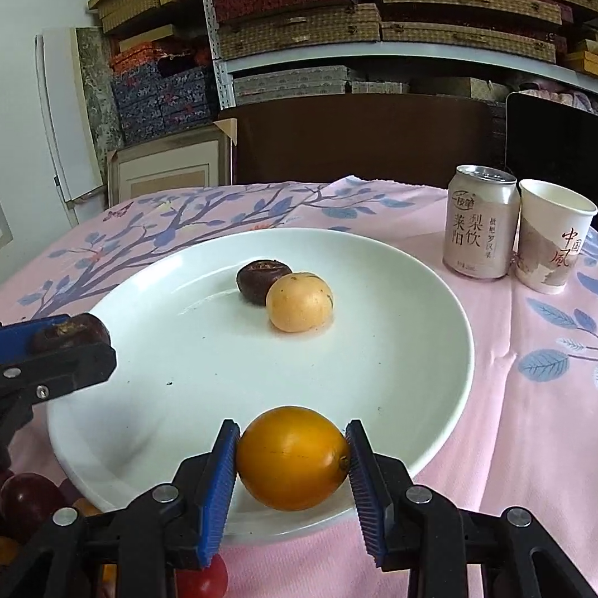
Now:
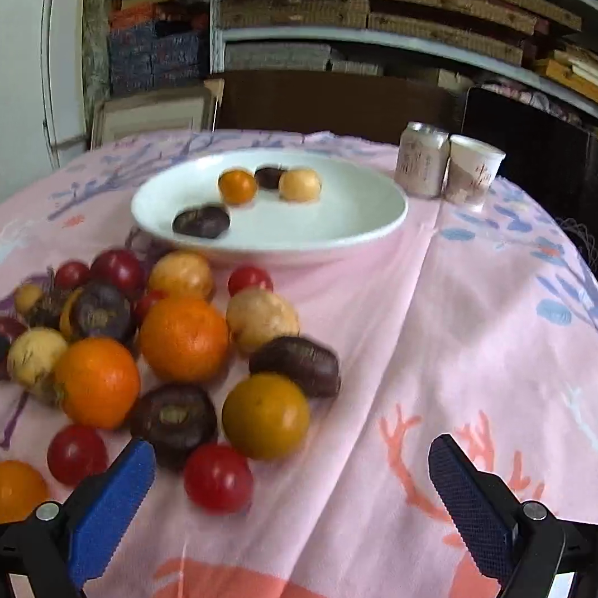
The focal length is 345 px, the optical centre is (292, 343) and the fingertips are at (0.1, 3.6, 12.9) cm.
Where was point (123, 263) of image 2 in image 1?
[34, 498]
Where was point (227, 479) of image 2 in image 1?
out of view
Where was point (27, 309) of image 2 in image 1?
out of view
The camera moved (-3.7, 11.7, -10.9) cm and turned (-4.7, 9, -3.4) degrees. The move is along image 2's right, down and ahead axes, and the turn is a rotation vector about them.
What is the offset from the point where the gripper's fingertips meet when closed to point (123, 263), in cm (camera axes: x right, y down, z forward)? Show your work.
In image 1: (34, 498)
Lens distortion: too large to triangulate
Depth by eye ≈ 20.7 cm
Right of the camera ≈ -11.4 cm
Down from the camera ≈ -5.3 cm
From the fingertips = (right, down, depth) − fingertips = (-11.4, -5.3, 20.7) − (0.1, 3.6, 12.9) = (-11.5, -8.9, 7.8) cm
Is that point where the fingertips would close? no
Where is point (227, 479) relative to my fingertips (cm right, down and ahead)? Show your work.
In image 1: out of view, so can't triangulate
Depth by eye ≈ 12.0 cm
Right of the camera ≈ -2.5 cm
Down from the camera ≈ 5.1 cm
From the fingertips = (right, down, depth) − fingertips = (-2.5, 5.1, 12.0) − (0.1, 3.6, 12.9) = (-2.6, 1.5, -0.9) cm
Is that point where the fingertips would close? maybe
